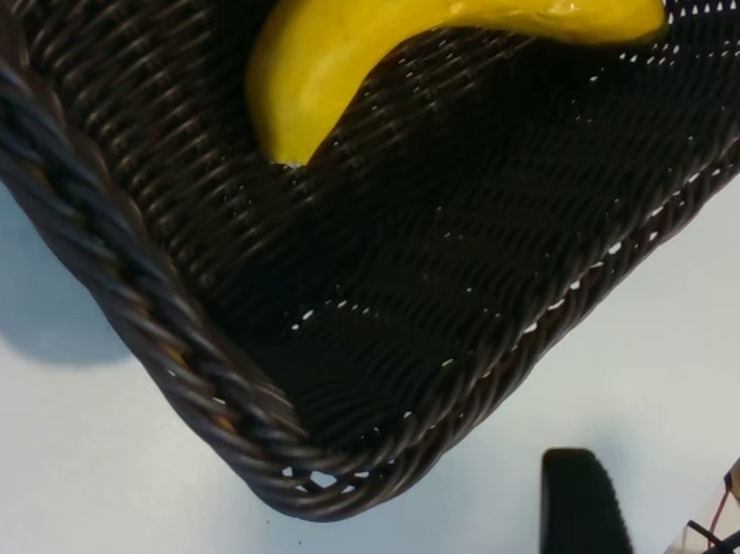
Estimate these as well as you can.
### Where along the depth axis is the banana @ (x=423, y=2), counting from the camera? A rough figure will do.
approx. 15cm

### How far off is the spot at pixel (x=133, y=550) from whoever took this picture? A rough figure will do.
approx. 18cm

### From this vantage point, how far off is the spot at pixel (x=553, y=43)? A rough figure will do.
approx. 20cm

